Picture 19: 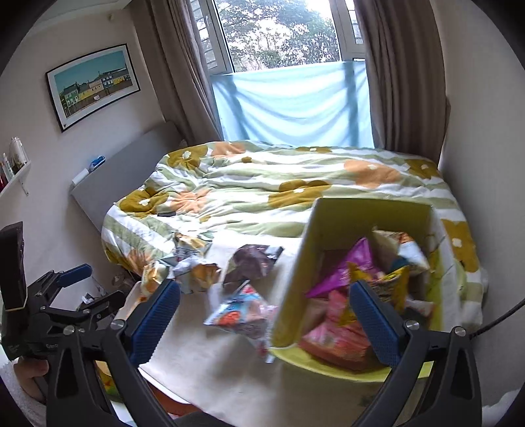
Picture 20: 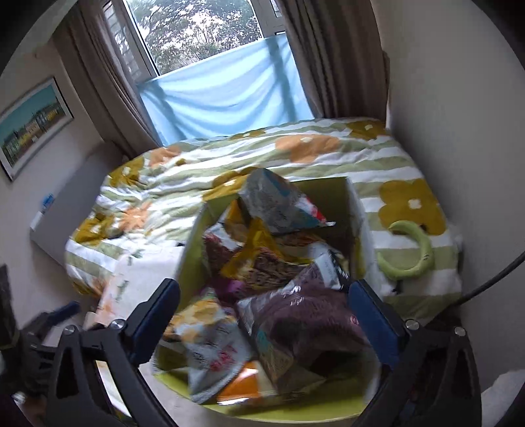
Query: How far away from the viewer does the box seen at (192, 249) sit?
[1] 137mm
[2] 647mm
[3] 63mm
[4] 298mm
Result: [4] 298mm
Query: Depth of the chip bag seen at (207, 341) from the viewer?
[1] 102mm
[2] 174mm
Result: [2] 174mm
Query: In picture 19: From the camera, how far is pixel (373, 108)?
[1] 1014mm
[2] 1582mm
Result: [1] 1014mm
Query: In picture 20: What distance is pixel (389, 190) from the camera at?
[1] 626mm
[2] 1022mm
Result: [1] 626mm
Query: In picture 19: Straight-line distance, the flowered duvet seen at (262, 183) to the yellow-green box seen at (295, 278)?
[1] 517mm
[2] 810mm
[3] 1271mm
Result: [2] 810mm
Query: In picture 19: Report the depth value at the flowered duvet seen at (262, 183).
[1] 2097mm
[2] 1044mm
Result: [2] 1044mm
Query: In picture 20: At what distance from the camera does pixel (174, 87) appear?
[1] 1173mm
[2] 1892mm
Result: [1] 1173mm
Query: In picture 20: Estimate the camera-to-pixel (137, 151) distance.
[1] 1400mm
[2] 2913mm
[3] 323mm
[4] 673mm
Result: [1] 1400mm
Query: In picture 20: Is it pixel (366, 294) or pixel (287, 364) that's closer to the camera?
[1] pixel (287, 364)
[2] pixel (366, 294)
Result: [2] pixel (366, 294)
